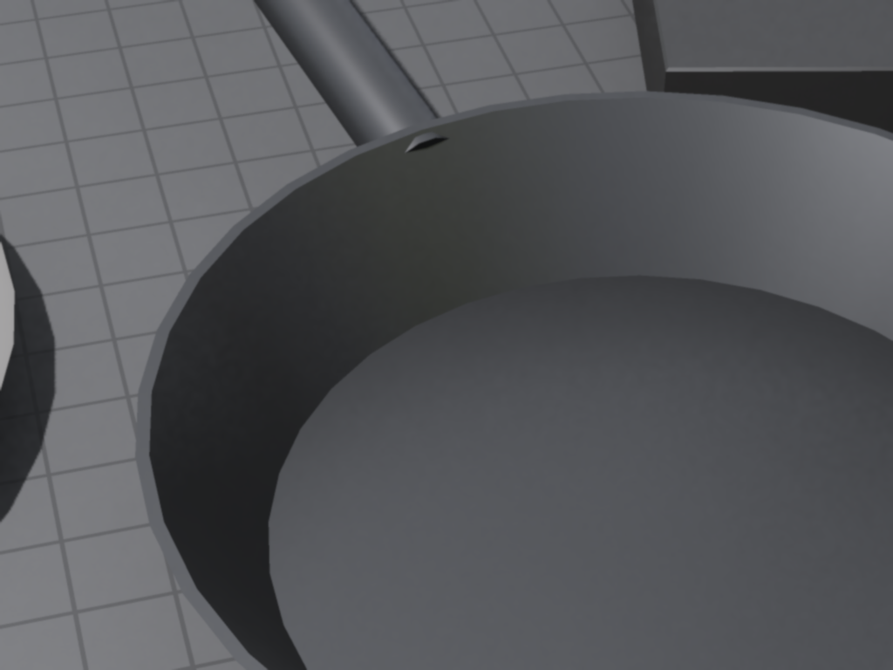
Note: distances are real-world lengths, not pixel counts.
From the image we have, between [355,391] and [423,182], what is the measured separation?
0.192 ft

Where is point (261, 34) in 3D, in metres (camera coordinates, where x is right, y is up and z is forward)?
(-0.058, 0.094, 0.656)

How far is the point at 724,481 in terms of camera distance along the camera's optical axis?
50.1cm

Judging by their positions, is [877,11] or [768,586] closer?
[768,586]

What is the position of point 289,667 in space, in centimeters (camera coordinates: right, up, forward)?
(-3.3, -7.0, 43.7)

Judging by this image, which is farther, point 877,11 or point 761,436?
point 877,11

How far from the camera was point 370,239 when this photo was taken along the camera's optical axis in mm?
535

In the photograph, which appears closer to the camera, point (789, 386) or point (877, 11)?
point (789, 386)

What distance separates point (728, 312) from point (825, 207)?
0.037 meters

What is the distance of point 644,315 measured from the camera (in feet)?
1.798

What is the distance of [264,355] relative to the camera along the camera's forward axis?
50.8 centimetres

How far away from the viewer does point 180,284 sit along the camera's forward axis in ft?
1.845

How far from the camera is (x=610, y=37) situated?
656 mm

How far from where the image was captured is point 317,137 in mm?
614

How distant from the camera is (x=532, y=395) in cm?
52.4

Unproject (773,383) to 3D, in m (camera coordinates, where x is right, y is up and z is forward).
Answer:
(0.083, -0.012, 0.528)

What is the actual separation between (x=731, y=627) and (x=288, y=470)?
11.3 centimetres

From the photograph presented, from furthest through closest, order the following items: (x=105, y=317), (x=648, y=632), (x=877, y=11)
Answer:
(x=877, y=11), (x=105, y=317), (x=648, y=632)

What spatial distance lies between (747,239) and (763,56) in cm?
6.5

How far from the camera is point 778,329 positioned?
54.4 centimetres

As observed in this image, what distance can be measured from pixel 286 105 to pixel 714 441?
0.187 meters

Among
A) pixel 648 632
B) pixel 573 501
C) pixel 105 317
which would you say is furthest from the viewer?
pixel 105 317

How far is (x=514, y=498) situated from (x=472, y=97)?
17.4 centimetres
